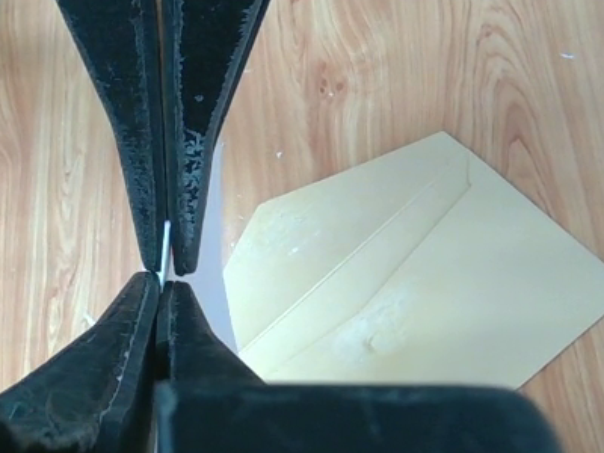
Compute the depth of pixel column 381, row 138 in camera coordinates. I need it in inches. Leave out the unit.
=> 16.2
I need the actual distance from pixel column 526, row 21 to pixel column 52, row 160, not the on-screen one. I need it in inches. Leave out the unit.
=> 12.9
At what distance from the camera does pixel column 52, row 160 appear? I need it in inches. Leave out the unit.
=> 18.0
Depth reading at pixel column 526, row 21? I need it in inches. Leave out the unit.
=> 16.3
